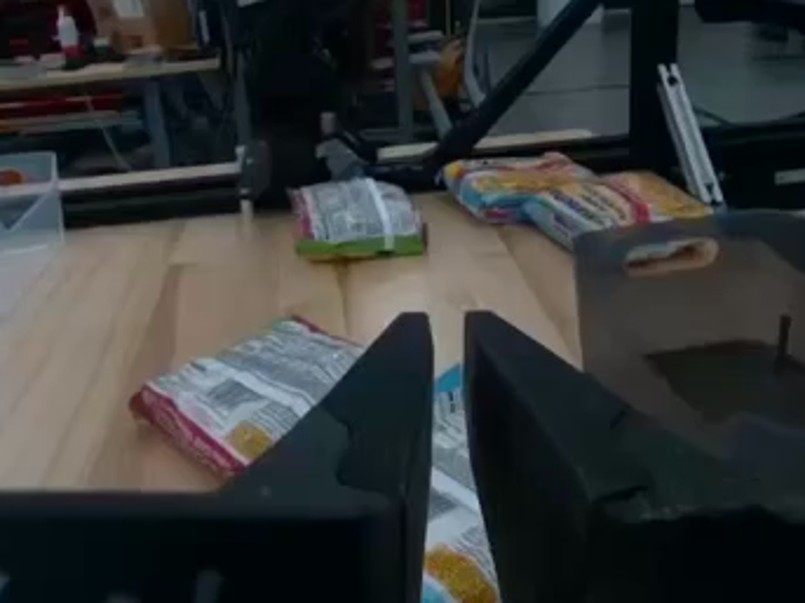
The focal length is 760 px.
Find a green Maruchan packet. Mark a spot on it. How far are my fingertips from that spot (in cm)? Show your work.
Where the fingertips would meet: pixel (460, 353), depth ≈ 11.0 cm
Green Maruchan packet: pixel (355, 214), depth ≈ 64.3 cm
Ahead = object depth - fingertip depth = 64.3 - 11.0 = 53.3 cm
Right of the fingertips ≈ -3.9 cm
Down from the fingertips ≈ -2.4 cm
Distance = √(ahead² + right² + down²) = √(53.3² + (-3.9)² + (-2.4)²) = 53.5 cm
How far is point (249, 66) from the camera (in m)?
0.69
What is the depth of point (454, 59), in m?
3.20
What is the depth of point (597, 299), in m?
0.43
